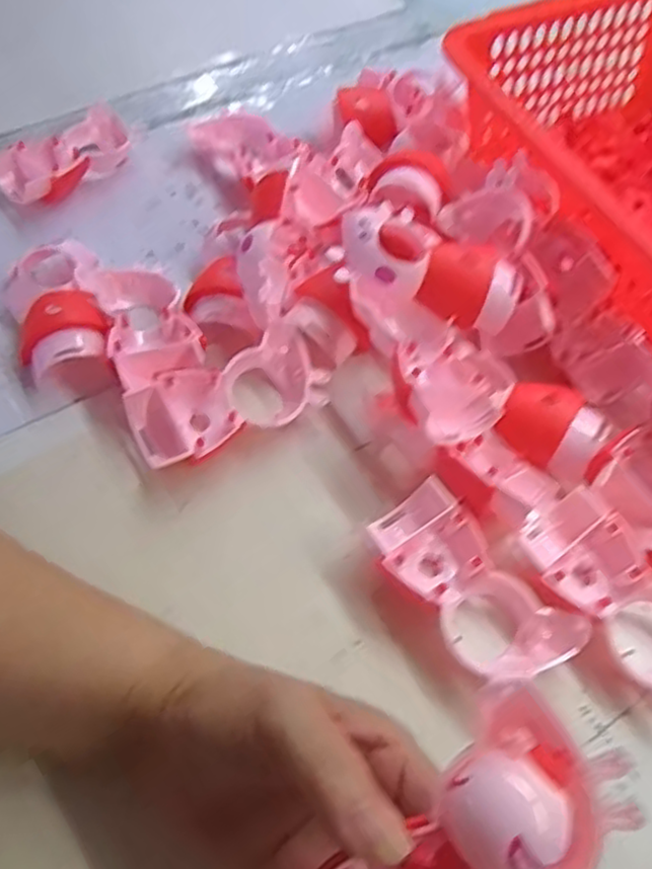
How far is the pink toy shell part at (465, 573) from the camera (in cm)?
33.1
